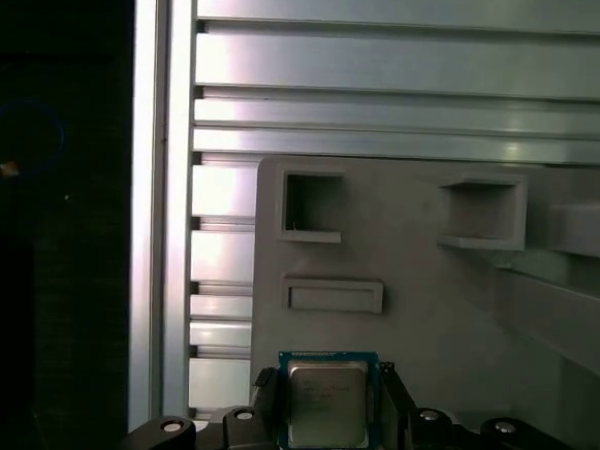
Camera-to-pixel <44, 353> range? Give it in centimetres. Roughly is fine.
approximately 110cm
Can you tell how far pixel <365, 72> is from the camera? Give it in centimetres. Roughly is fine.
approximately 25cm
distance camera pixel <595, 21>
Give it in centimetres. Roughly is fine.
approximately 24cm
